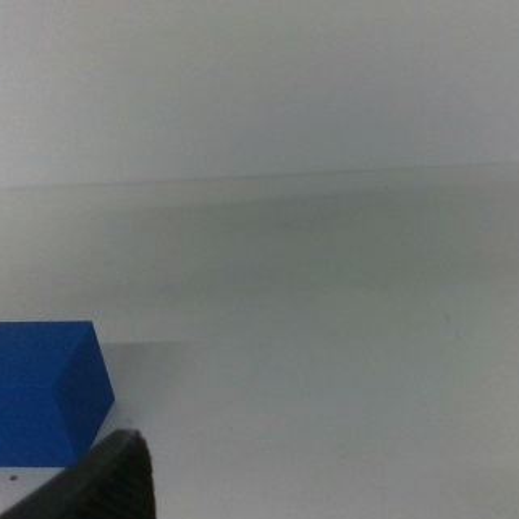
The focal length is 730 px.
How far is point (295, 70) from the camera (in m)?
0.584
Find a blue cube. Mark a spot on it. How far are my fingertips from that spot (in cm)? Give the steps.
Where the fingertips would meet: pixel (370, 491), depth ≈ 11.9 cm
Blue cube: pixel (31, 393), depth ≈ 31.6 cm
Forward = object depth - fingertip depth = 31.6 - 11.9 = 19.7 cm
Right of the fingertips ≈ -13.4 cm
Down from the fingertips ≈ 1.1 cm
Total distance = sqrt(forward^2 + right^2 + down^2) = sqrt(19.7^2 + (-13.4)^2 + 1.1^2) = 23.9 cm
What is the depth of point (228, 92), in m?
0.593
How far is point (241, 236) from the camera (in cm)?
53.8
